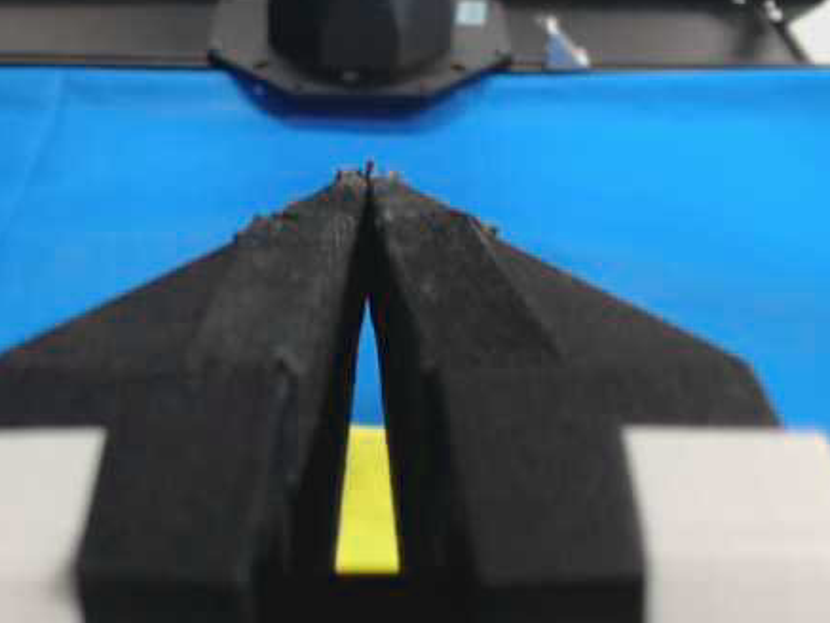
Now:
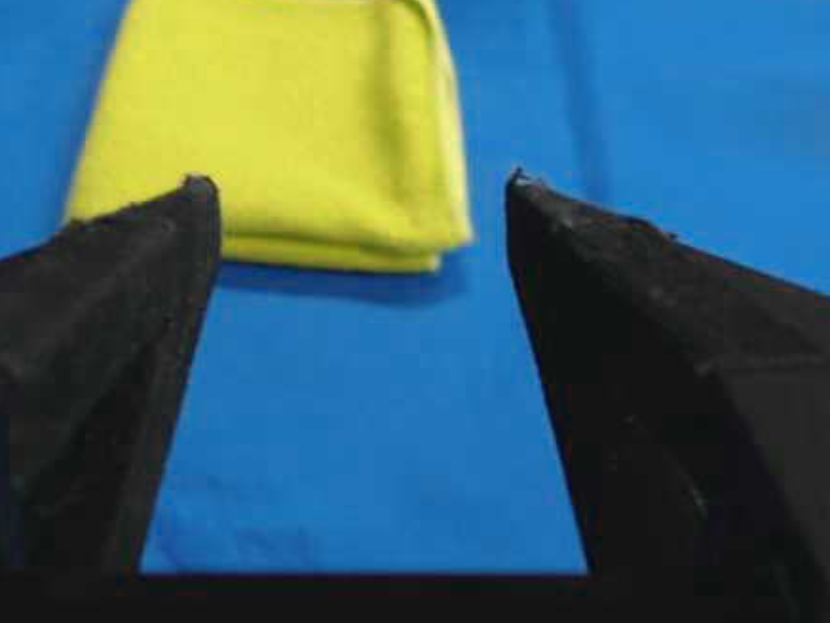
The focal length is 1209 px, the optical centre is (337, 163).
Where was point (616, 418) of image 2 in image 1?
on the gripper
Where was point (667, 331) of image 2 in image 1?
on the gripper
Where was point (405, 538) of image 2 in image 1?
out of view
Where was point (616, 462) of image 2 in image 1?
on the gripper
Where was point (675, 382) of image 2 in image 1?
on the gripper
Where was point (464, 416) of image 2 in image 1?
out of view
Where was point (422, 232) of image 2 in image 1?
out of view
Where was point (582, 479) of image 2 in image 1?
on the gripper
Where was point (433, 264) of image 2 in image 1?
out of view
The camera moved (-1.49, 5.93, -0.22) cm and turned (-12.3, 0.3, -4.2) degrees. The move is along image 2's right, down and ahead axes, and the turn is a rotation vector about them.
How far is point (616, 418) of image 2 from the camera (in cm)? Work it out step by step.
In image 1: it moves with the camera, so can't triangulate
Estimated depth ≈ 13.1 cm
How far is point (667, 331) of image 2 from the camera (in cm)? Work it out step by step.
In image 1: it moves with the camera, so can't triangulate
Estimated depth ≈ 10.2 cm
